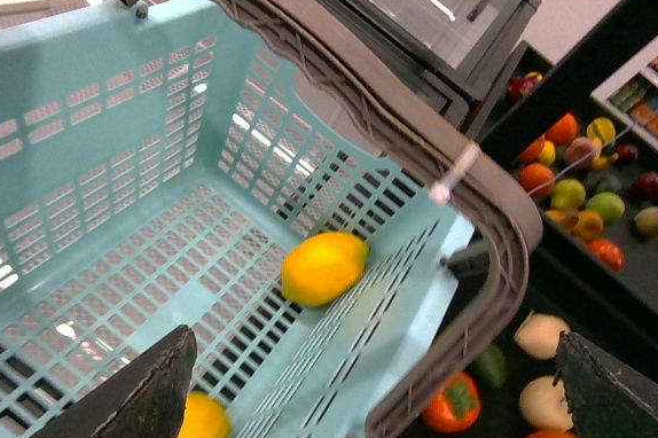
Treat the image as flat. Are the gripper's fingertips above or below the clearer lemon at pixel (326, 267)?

The gripper's fingertips appear below the clearer lemon at pixel (326, 267) in the image.

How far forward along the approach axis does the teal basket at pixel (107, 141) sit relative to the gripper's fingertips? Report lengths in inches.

Approx. 10.1 in.

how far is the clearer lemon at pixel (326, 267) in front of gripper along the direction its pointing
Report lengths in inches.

11.3 in in the pointing direction.

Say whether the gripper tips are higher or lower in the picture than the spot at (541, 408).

In the picture, the gripper tips appear higher than the spot at (541, 408).

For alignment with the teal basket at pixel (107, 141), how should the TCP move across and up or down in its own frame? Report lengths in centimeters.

It's 17.9 cm to the left and 3.1 cm down.

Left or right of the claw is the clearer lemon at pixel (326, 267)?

The answer is left.

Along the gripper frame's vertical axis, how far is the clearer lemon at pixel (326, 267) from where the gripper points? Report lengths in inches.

Move the gripper 6.4 in down.

